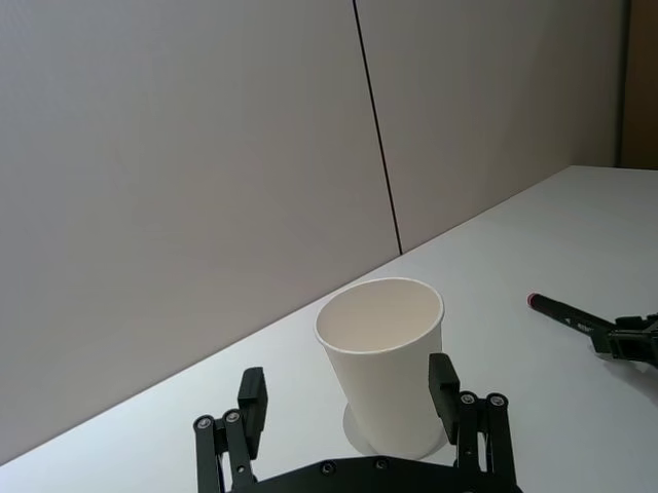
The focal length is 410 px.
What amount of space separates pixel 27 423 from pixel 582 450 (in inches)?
18.54

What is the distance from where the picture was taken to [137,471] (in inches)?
13.13

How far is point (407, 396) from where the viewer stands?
25.3 centimetres

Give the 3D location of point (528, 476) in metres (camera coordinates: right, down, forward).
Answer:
(0.130, 0.155, 0.263)

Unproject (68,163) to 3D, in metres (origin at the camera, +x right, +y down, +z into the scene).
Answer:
(-0.233, -0.068, 0.356)

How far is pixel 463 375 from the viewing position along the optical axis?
356 millimetres

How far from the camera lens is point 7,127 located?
12.94 inches

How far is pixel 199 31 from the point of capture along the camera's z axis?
1.275ft

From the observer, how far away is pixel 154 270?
41.6 centimetres

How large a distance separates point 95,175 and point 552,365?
1.445 ft

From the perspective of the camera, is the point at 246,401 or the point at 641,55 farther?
the point at 641,55

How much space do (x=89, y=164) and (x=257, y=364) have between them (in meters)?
0.254

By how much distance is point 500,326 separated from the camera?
0.404 m

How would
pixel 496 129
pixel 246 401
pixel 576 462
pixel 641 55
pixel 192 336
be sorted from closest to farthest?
pixel 246 401 → pixel 576 462 → pixel 192 336 → pixel 496 129 → pixel 641 55

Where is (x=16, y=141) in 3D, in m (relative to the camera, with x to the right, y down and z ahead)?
(-0.261, -0.083, 0.333)

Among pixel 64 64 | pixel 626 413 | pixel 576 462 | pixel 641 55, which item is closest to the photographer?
pixel 576 462

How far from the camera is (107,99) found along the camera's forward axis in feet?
1.185

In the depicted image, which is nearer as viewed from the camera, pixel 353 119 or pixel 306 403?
pixel 306 403

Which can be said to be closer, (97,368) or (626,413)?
(626,413)

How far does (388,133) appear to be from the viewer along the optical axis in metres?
0.534

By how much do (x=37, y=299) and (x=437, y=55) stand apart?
543 mm

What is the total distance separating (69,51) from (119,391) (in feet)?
1.079

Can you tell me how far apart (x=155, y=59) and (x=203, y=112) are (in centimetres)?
6.2
